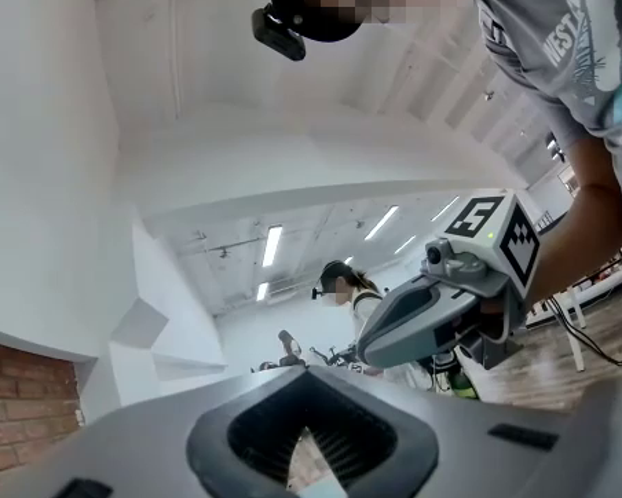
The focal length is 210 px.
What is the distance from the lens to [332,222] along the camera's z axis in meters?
3.733

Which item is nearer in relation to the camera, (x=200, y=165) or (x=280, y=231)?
(x=200, y=165)

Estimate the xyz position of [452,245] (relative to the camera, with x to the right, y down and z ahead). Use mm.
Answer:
(137, -6, 182)

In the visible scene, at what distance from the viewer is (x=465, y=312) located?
0.149 metres

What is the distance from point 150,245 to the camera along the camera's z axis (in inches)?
40.98

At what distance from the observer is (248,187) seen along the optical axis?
128.1 cm

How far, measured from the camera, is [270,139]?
1.597 meters

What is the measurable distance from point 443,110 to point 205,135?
3.795 meters

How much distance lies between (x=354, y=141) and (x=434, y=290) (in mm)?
2151

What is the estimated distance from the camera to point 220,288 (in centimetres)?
395.6

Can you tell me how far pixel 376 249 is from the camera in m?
5.466

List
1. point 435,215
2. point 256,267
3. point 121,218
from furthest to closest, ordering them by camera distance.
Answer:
point 435,215, point 256,267, point 121,218

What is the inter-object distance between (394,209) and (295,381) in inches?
174.97

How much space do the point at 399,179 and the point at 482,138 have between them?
4.050m

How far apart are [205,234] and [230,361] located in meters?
3.355

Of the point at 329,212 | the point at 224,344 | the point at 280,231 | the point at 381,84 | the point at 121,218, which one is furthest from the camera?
the point at 224,344

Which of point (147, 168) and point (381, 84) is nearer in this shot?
point (147, 168)

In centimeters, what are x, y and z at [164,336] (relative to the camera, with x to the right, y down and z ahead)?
(-106.3, 61.4, 123.9)

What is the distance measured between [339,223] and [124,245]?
343.1 centimetres

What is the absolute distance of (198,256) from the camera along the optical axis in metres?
2.930

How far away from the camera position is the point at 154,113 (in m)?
1.264

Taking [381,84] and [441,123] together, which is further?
[441,123]

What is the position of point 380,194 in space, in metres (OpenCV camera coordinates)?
(0.658, -0.524, 1.926)
